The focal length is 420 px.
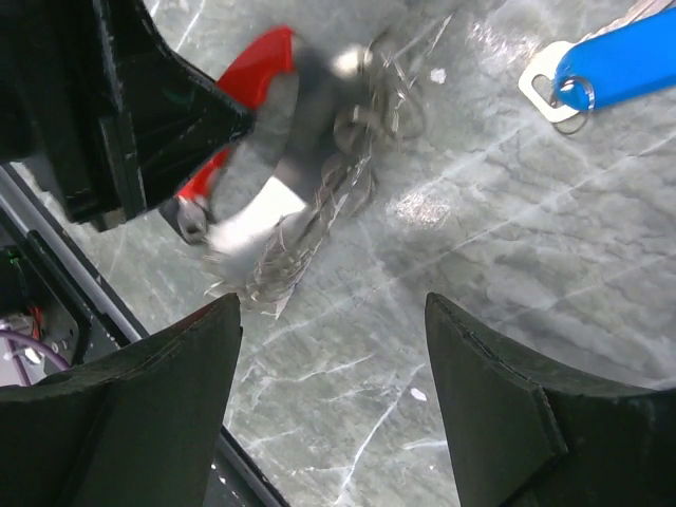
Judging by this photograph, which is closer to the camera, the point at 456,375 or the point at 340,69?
the point at 456,375

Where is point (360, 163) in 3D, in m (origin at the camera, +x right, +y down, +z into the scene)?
(0.007, -0.041, 0.192)

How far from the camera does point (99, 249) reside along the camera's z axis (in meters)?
0.33

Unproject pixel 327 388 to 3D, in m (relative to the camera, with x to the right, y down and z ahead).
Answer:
(-0.010, 0.075, 0.228)

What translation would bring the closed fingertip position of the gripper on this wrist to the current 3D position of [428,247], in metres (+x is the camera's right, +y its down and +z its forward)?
(0.041, -0.020, 0.033)

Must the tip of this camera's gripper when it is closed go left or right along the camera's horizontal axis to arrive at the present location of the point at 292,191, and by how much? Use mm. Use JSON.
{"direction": "left", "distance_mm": 22}

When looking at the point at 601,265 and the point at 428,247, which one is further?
the point at 428,247

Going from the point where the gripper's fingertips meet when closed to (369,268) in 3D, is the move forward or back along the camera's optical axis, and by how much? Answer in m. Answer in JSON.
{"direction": "forward", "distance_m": 0.051}

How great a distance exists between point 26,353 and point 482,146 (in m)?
0.49

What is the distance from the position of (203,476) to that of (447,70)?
0.16m

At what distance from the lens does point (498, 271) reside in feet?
0.55

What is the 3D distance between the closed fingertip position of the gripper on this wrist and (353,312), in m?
0.06

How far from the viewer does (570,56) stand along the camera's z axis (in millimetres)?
137

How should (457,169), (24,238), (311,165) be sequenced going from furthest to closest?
(24,238), (311,165), (457,169)

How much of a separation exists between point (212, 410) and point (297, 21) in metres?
0.17

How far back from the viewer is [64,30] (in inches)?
4.67

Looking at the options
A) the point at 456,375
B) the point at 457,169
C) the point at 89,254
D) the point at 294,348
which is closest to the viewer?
the point at 456,375

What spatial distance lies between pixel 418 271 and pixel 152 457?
0.13 meters

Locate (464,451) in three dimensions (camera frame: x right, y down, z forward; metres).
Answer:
(0.029, 0.049, 0.101)

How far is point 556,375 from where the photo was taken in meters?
0.08

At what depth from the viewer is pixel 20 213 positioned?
39.4 cm

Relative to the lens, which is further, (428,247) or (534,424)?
(428,247)

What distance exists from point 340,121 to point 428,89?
0.144ft

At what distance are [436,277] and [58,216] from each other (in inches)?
13.28

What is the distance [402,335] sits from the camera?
197 mm

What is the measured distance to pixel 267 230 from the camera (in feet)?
0.75

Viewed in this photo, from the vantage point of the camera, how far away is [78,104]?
0.13 metres
